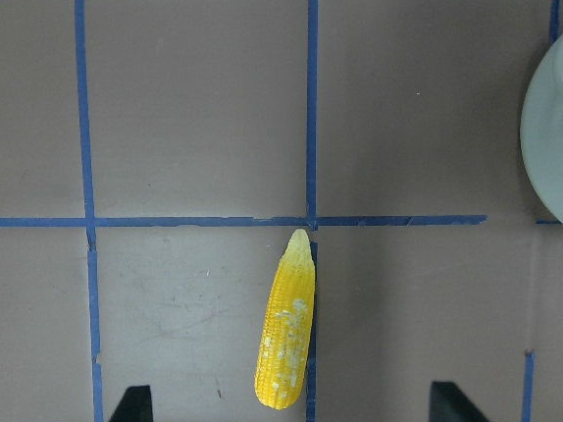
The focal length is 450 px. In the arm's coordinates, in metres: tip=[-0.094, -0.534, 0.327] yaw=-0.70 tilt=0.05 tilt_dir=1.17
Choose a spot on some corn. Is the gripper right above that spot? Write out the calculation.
Corn: pixel (279, 381)
Going straight down, the gripper lands at: (270, 262)
Error right in the image ~ 0.005 m
Error up in the image ~ -0.113 m
Image right, in the arm's axes = (cos(yaw), sin(yaw)) = (cos(-0.70), sin(-0.70)) = (0.765, -0.644)
Image up, in the arm's axes = (-sin(yaw), cos(yaw)) = (0.644, 0.765)
Move = error right * image right + error up * image up = 0.005 * (0.765, -0.644) + (-0.113) * (0.644, 0.765) = (-0.069, -0.090) m
Goal = tip + move = (-0.094, -0.534) + (-0.069, -0.090) = (-0.163, -0.624) m
Length of the move = sqrt((-0.069)**2 + (-0.090)**2) = 0.113 m
Lined up (within 0.02 m)? 0.113 >= 0.02, so no
